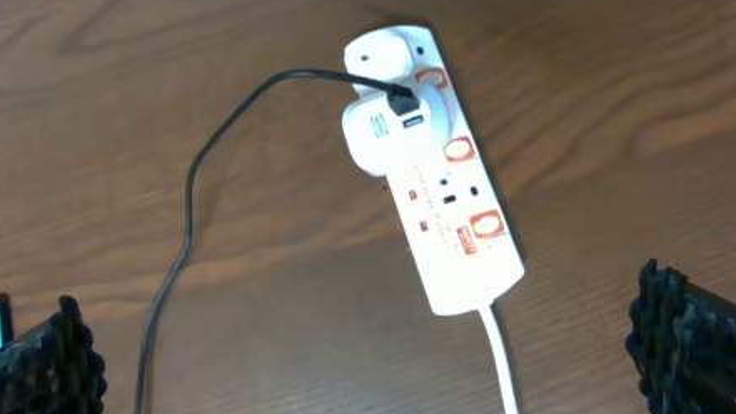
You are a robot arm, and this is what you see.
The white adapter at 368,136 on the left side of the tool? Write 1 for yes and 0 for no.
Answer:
0
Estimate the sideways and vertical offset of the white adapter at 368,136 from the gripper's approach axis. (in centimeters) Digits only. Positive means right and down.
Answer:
(1.3, 7.2)
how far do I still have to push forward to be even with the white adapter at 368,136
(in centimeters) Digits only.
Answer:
25.3
